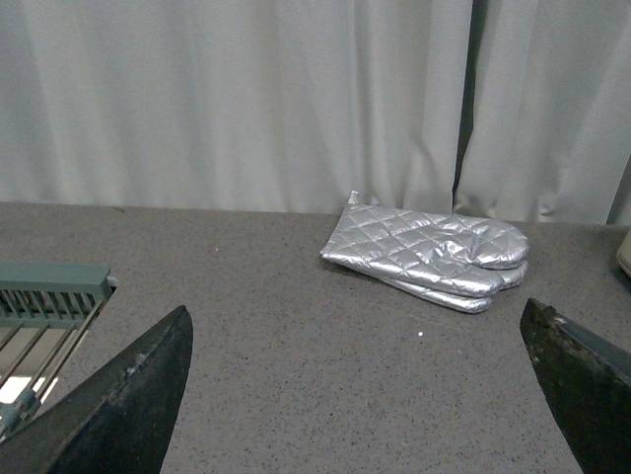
Distance of the spot at pixel (x=113, y=56) from the lens? (in inches) 21.1
Compared with the spot at pixel (x=69, y=90), is the spot at pixel (x=399, y=426) closer to the camera? Return a boolean. True
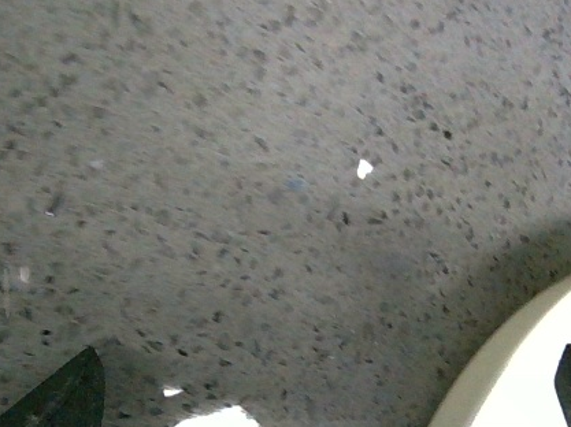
Distance of the spot at pixel (x=149, y=66) from the lens? (in inches) 4.2
Compared with the spot at pixel (x=326, y=84), is the spot at pixel (x=537, y=199) closer to the camera? Return a boolean. False
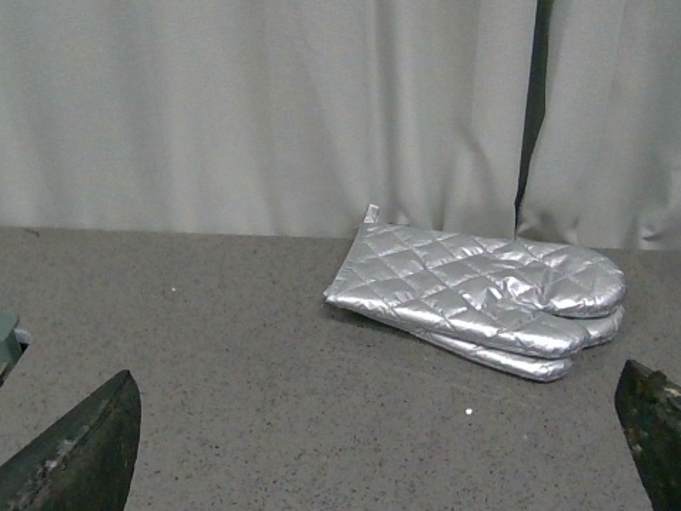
Distance of the spot at pixel (x=133, y=357) from the lens? (in inches) 18.5
Compared with the spot at pixel (x=566, y=490), is the spot at pixel (x=403, y=189) closer to the camera? Return a boolean. False
